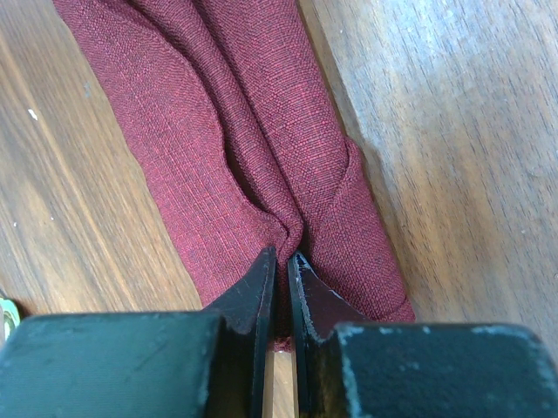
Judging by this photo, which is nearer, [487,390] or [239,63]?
[487,390]

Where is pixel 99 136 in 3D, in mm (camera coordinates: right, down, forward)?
(-105, -44, 192)

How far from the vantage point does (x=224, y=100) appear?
132 mm

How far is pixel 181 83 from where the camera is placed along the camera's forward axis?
0.449 feet

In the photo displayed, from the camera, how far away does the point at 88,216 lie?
0.211 m

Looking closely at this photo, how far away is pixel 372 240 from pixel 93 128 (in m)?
0.166

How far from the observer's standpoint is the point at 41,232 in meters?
0.237

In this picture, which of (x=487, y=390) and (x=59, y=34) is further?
(x=59, y=34)

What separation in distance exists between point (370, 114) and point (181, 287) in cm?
13.4

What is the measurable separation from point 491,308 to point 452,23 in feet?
0.333

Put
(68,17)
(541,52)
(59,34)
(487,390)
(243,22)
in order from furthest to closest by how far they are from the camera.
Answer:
(59,34) → (68,17) → (243,22) → (541,52) → (487,390)

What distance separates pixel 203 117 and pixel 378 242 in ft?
0.275

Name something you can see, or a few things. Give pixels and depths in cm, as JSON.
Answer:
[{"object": "napkin", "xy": [261, 131], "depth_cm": 13.4}]

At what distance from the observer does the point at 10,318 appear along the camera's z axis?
27.1cm

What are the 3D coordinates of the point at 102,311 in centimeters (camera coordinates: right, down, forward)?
(-12.3, 6.5, 22.7)

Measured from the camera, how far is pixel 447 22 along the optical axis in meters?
0.113

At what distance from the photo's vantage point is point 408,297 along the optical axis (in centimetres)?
13.9

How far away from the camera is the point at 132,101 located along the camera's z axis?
0.150 meters
